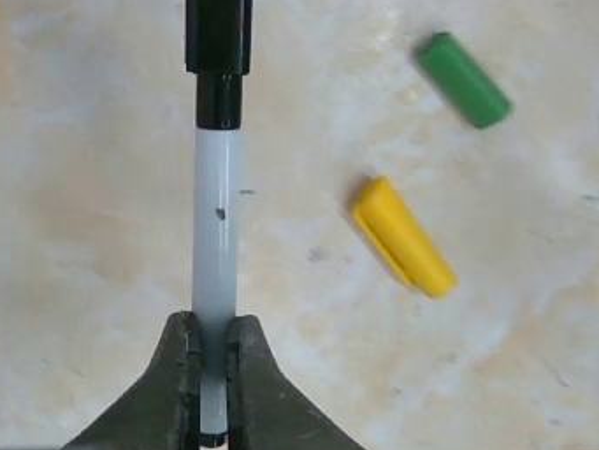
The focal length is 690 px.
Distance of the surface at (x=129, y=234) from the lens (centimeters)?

20.3 cm

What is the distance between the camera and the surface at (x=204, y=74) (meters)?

0.127 m

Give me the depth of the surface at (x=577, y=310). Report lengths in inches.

9.5 in

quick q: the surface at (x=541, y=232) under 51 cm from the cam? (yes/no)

yes

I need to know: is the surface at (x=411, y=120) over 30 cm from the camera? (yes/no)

no

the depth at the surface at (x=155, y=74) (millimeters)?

197 mm

